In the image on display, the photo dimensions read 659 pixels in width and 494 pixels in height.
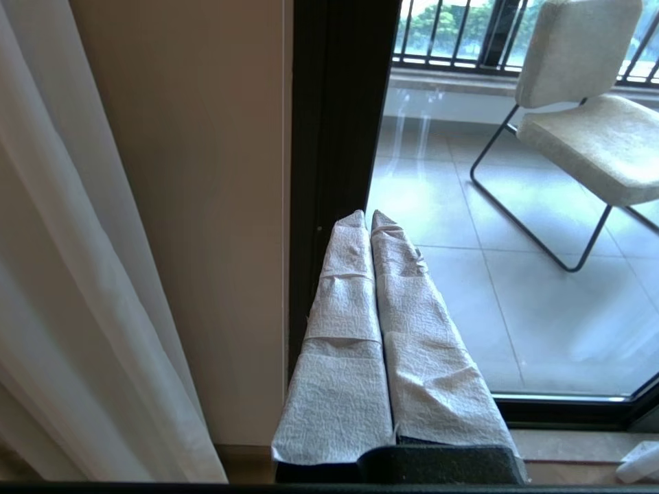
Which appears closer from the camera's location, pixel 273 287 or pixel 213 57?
pixel 213 57

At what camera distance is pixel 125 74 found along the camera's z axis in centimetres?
41.1

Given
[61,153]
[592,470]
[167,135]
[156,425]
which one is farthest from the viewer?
[592,470]

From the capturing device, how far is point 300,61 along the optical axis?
483 millimetres

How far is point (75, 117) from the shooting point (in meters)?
0.328

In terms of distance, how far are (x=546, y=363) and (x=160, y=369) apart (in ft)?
3.639

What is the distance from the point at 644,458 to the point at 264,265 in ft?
3.519

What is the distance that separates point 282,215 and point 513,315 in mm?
875

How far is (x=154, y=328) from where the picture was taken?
0.503 m

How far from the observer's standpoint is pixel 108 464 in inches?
23.03

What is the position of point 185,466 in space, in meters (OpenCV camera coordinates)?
(-0.234, 0.361, 0.728)

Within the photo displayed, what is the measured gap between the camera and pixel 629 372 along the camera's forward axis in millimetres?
1218

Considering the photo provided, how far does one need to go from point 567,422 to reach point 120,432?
114.6 centimetres

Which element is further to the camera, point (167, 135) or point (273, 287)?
point (273, 287)

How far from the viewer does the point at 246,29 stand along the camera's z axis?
0.384 m

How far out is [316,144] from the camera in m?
0.568

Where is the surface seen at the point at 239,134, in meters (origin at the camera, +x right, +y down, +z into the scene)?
(-0.089, -0.110, 0.452)

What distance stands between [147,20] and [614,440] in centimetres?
142.0

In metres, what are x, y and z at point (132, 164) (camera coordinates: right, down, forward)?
(-0.206, -0.086, 0.476)

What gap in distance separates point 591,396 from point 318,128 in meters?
1.129

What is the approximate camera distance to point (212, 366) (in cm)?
75.6

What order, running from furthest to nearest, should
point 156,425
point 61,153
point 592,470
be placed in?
point 592,470 → point 156,425 → point 61,153

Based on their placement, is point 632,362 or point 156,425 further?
point 632,362
